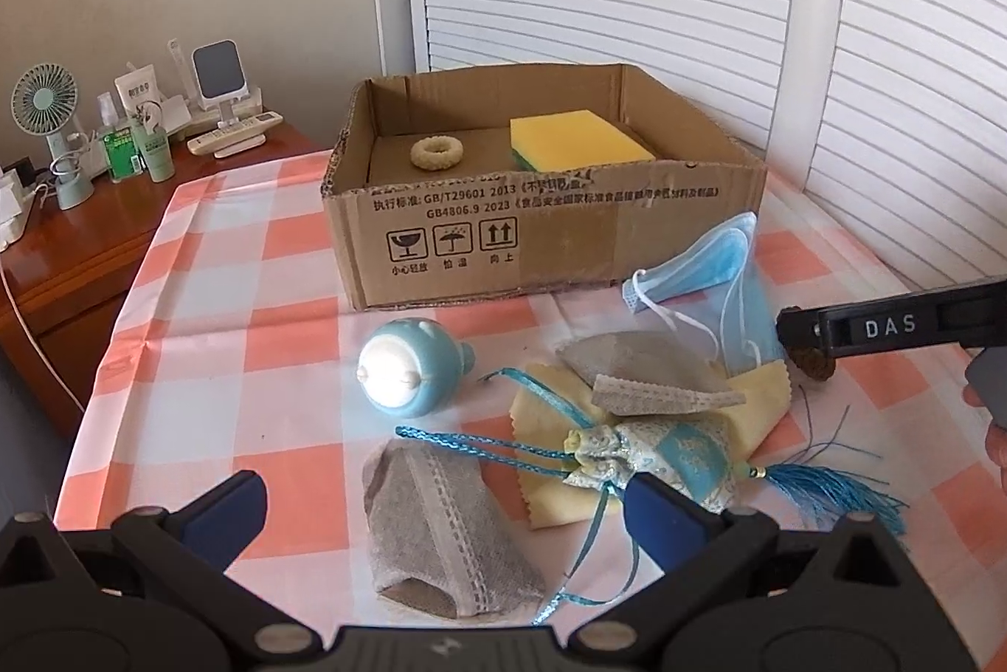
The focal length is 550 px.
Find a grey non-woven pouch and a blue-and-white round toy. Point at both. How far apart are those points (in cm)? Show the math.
Grey non-woven pouch: at (637, 371), depth: about 22.2 cm
Blue-and-white round toy: at (412, 365), depth: about 23.2 cm
Difference across the image: about 9.5 cm
Depth difference = 23.2 - 22.2 = 1.0 cm
Distance = sqrt(difference across the image^2 + depth difference^2) = sqrt(9.5^2 + 1.0^2) = 9.6 cm
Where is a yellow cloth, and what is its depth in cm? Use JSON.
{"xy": [552, 504], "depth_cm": 21.2}
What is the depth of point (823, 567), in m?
0.07
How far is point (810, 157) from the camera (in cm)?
42.0
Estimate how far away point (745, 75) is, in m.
0.47
